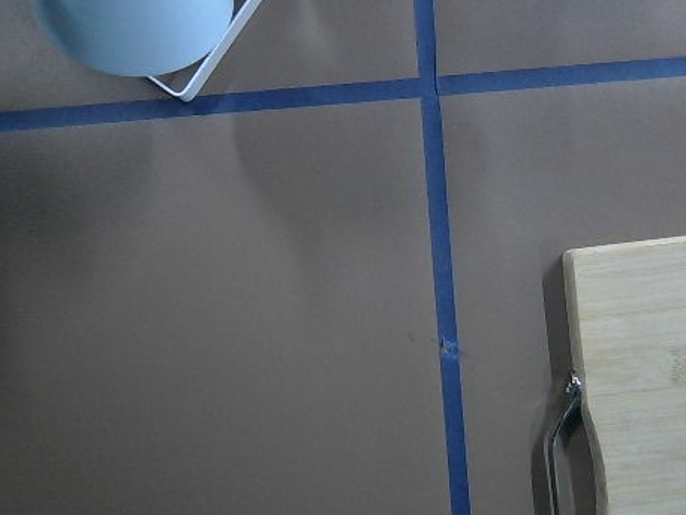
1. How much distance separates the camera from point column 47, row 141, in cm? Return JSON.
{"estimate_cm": 36.7}
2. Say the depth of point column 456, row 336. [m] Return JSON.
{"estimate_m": 0.356}
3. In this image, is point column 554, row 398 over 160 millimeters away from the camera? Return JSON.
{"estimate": true}
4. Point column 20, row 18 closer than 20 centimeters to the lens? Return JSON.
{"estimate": false}
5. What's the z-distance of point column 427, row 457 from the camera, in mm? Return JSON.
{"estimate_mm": 357}
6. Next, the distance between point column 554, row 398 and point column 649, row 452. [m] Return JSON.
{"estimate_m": 0.052}
